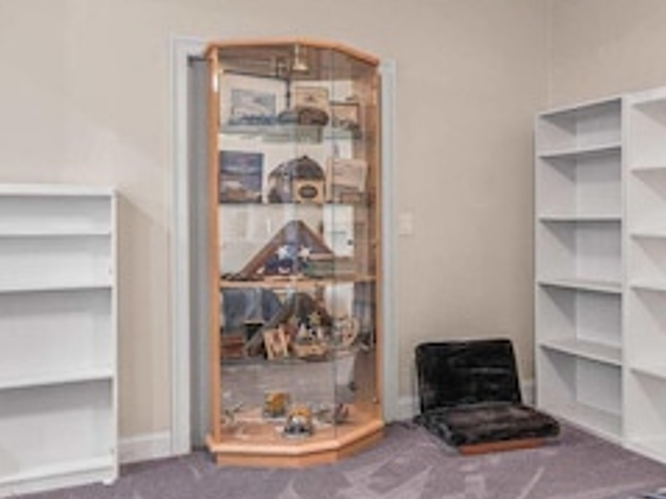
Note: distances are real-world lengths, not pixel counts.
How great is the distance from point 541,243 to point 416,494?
1.74 m

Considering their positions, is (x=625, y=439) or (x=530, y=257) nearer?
(x=625, y=439)

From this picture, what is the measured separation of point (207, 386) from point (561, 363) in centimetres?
202

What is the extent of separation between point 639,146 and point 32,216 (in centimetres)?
292

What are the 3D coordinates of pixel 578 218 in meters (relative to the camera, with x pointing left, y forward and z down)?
(-1.41, 3.89, -0.18)

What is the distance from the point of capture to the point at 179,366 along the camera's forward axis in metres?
3.80

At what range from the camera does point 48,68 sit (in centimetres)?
357

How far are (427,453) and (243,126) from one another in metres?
1.88

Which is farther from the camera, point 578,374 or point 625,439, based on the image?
point 578,374

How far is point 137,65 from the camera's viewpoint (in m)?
3.68

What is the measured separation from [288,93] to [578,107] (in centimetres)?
157

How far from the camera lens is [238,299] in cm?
376

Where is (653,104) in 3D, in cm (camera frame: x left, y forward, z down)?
(-165, 344, -75)

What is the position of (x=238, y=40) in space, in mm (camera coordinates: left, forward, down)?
(436, 3621, -1041)

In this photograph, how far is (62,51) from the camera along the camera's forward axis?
3.58 meters

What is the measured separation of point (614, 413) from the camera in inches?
153

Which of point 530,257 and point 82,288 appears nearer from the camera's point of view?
point 82,288

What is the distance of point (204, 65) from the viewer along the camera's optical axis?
384 centimetres

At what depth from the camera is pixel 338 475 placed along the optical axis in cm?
338

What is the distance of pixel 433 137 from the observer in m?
4.23

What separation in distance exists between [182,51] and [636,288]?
2.59 metres
